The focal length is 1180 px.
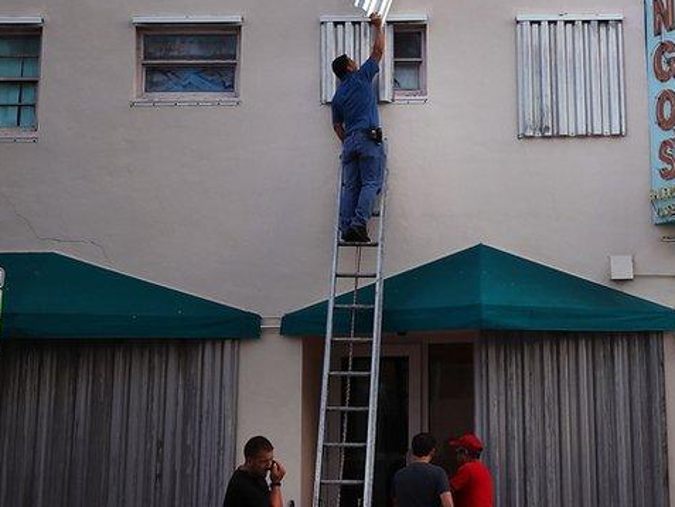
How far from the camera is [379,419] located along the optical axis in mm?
12722

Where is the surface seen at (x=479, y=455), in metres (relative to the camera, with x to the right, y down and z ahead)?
(1.24, 1.77, 10.37)

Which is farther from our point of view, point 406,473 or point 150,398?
point 150,398

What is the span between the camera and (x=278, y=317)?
450 inches

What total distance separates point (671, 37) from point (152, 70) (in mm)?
5205

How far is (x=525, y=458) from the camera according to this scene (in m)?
10.9

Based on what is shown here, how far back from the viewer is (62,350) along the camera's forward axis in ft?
38.0

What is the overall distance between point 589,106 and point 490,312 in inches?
97.7

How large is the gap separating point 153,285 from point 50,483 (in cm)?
203

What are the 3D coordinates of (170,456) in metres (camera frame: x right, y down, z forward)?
(-1.53, 1.88, 11.31)

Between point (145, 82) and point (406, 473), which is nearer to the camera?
point (406, 473)

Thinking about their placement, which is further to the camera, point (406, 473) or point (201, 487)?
point (201, 487)

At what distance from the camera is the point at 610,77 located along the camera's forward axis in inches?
450

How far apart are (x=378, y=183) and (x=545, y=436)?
111 inches

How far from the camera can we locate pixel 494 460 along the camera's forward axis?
10916 mm

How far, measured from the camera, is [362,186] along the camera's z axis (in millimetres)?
10973

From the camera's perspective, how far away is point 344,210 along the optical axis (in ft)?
36.3

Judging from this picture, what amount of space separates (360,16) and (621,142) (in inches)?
113

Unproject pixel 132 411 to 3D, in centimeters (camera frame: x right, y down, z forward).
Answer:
(-190, 147, 1143)

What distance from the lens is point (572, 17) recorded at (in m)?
11.6

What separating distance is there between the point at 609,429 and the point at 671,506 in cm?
90
